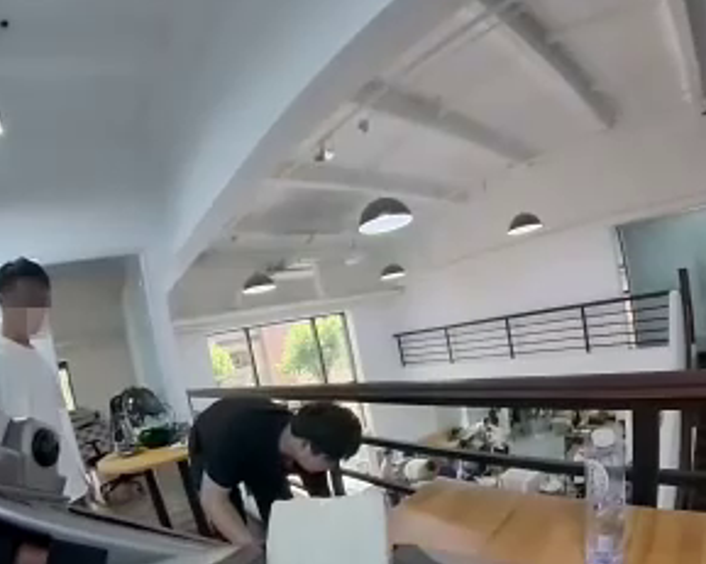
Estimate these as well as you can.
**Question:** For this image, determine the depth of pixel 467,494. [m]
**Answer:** 0.771 meters.

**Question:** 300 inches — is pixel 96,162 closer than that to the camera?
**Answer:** Yes.

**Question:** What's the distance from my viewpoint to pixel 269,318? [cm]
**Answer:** 607.3 centimeters.

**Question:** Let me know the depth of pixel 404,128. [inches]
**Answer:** 176.2 inches.

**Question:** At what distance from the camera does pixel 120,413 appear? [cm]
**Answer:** 206.3 centimeters.

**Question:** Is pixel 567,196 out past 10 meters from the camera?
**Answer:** No.

